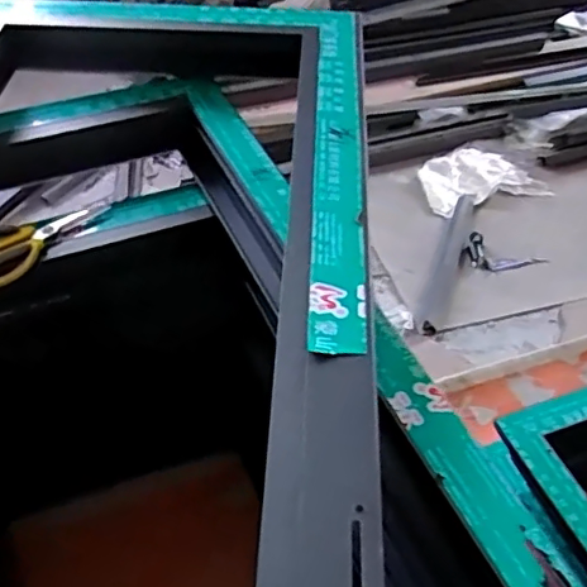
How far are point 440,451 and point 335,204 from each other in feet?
0.739

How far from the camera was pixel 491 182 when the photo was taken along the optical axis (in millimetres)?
1561

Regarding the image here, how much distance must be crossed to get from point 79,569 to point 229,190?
1.912 feet

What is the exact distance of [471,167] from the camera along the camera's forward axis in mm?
1603

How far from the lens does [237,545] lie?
997mm

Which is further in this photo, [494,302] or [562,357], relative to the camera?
[494,302]

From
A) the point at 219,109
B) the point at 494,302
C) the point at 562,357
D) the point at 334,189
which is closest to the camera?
the point at 334,189

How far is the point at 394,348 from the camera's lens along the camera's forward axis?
569mm

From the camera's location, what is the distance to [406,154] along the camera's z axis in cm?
169.5

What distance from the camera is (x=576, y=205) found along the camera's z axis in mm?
1529

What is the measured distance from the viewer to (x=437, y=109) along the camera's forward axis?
5.553ft

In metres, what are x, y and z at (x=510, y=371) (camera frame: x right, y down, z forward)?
(0.368, 0.132, 1.185)

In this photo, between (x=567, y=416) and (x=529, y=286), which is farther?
(x=529, y=286)

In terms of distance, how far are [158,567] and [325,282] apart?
2.083 feet

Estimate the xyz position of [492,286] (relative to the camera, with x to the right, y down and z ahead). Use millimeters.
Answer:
(389, -14, 1371)

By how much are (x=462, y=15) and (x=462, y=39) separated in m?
0.189

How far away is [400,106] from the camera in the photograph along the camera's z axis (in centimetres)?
168.1

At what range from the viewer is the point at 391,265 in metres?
1.388

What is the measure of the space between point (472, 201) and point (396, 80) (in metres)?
0.443

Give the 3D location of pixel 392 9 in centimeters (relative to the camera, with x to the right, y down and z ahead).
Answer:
(28.0, -79.8, 200.2)

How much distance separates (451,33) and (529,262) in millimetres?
889

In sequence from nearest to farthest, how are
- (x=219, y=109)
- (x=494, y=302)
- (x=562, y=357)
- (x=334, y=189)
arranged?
(x=334, y=189)
(x=219, y=109)
(x=562, y=357)
(x=494, y=302)

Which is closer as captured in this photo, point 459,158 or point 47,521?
point 47,521
